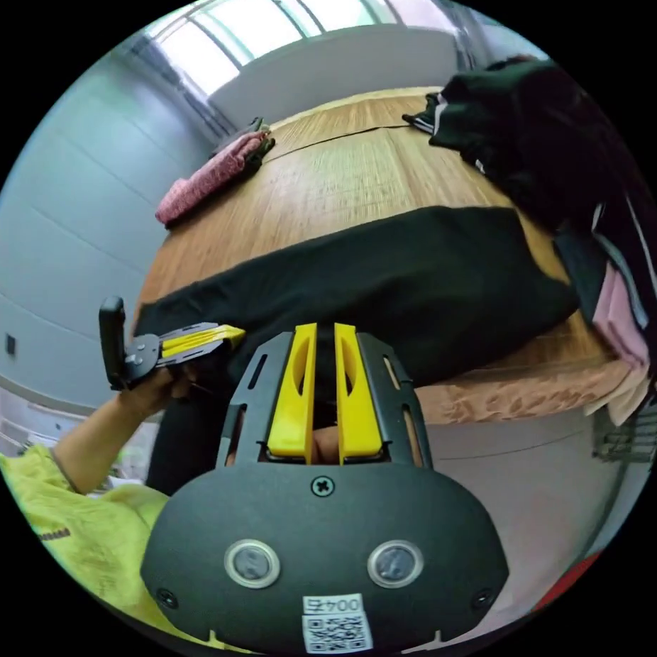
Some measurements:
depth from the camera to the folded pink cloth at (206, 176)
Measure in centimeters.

64.1cm

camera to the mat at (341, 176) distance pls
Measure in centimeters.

44.7cm

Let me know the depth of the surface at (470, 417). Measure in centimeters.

22.8cm

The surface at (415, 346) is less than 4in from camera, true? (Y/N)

N

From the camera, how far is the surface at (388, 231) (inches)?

10.7in

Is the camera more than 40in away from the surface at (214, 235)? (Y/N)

N

